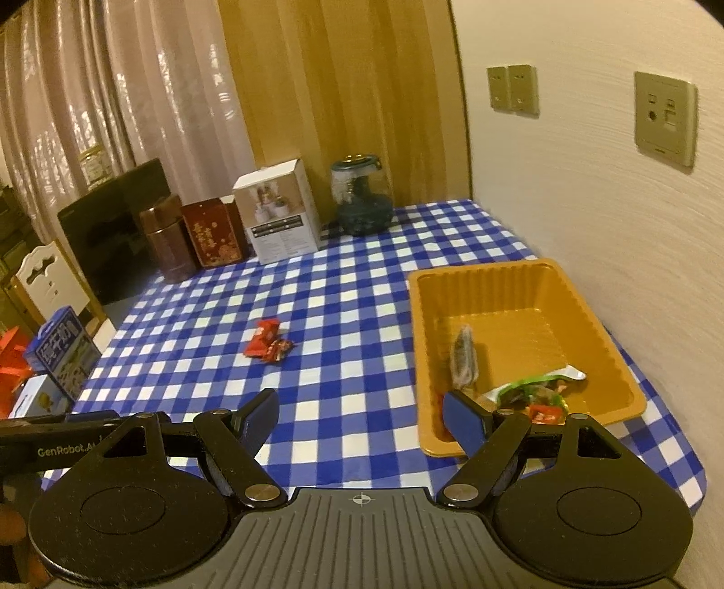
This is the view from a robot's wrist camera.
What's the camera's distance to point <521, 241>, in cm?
59.5 centimeters
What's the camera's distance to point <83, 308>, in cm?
125.8 centimeters
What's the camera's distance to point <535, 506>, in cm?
4.9 centimeters
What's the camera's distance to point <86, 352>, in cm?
83.1 centimeters
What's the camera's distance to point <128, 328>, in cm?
59.9 centimeters
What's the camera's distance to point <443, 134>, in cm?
70.2 centimeters
